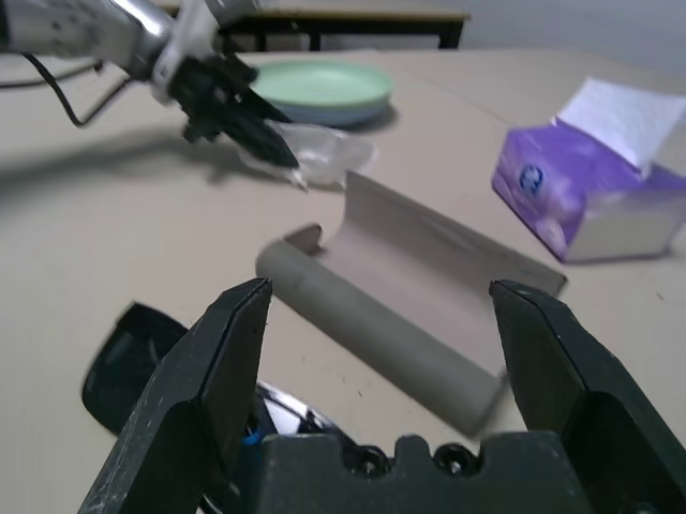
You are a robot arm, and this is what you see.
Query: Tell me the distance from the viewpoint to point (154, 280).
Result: 25.9 centimetres
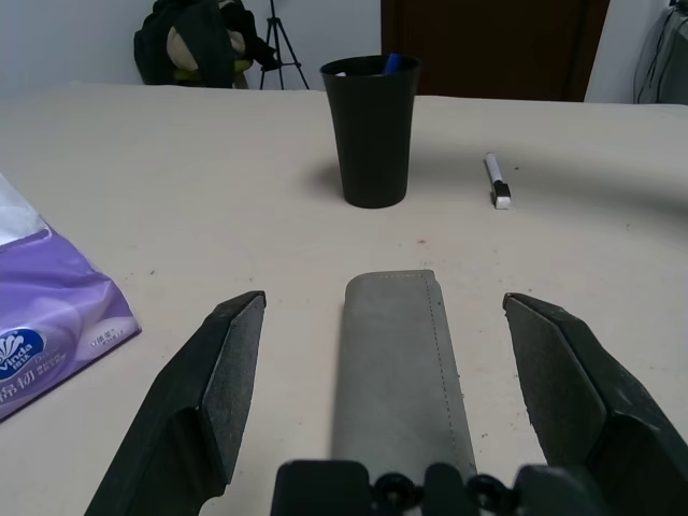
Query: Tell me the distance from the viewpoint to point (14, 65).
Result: 118.3 centimetres
